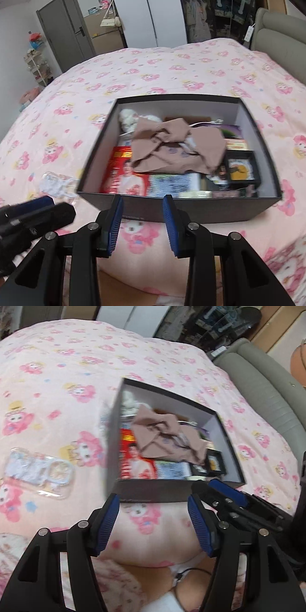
The camera is separated from the black box at (192, 210) by 18 centimeters.
The camera sees the white plush toy at (128, 118) at a depth of 33 centimeters.
The distance between the lens and pixel (205, 121) is 33 centimeters.
Of pixel (60, 66) and pixel (117, 73), the camera is closer to pixel (117, 73).
The distance between the lens and the red magazine at (123, 169) is 27 centimeters.
The range from the camera to the crumpled beige garment at (175, 148) is 29 centimeters.
